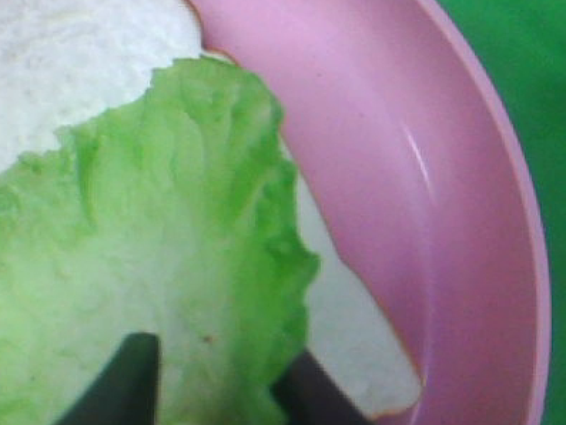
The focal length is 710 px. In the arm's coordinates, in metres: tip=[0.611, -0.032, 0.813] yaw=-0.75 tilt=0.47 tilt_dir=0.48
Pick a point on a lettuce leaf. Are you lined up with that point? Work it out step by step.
Lettuce leaf: pixel (150, 226)
Where the gripper would land: (213, 385)
Gap right in the image ≈ -0.011 m
Gap up in the image ≈ 0.027 m
Image right, in the arm's axes = (cos(yaw), sin(yaw)) = (cos(-0.75), sin(-0.75)) = (0.732, -0.682)
Image up, in the arm's axes = (-sin(yaw), cos(yaw)) = (0.682, 0.732)
Move = gap right × image right + gap up × image up = -0.011 × (0.732, -0.682) + 0.027 × (0.682, 0.732) = (0.010, 0.027) m
New position = tip + move = (0.611, -0.032) + (0.010, 0.027) = (0.621, -0.005) m
Distance to move = √(0.010² + 0.027²) = 0.029 m
Lined up (within 0.02 m)? 0.029 ≥ 0.02, so no
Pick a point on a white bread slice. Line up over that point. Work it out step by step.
White bread slice: pixel (62, 47)
Where the gripper would land: (213, 385)
Gap right in the image ≈ -0.027 m
Gap up in the image ≈ 0.070 m
Image right, in the arm's axes = (cos(yaw), sin(yaw)) = (cos(-0.75), sin(-0.75)) = (0.732, -0.682)
Image up, in the arm's axes = (-sin(yaw), cos(yaw)) = (0.682, 0.732)
Move = gap right × image right + gap up × image up = -0.027 × (0.732, -0.682) + 0.070 × (0.682, 0.732) = (0.028, 0.070) m
New position = tip + move = (0.611, -0.032) + (0.028, 0.070) = (0.639, 0.038) m
Distance to move = √(0.028² + 0.070²) = 0.075 m
Lined up before the move (within 0.02 m)? 0.075 ≥ 0.02, so no
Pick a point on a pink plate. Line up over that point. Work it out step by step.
Pink plate: pixel (401, 137)
Where the gripper would land: (213, 385)
Gap right in the image ≈ 0.058 m
Gap up in the image ≈ 0.052 m
Image right, in the arm's axes = (cos(yaw), sin(yaw)) = (cos(-0.75), sin(-0.75)) = (0.732, -0.682)
Image up, in the arm's axes = (-sin(yaw), cos(yaw)) = (0.682, 0.732)
Move = gap right × image right + gap up × image up = 0.058 × (0.732, -0.682) + 0.052 × (0.682, 0.732) = (0.078, -0.001) m
New position = tip + move = (0.611, -0.032) + (0.078, -0.001) = (0.689, -0.033) m
Distance to move = √(0.078² + (-0.001)²) = 0.078 m
Lined up before the move (within 0.02 m)? 0.078 ≥ 0.02, so no
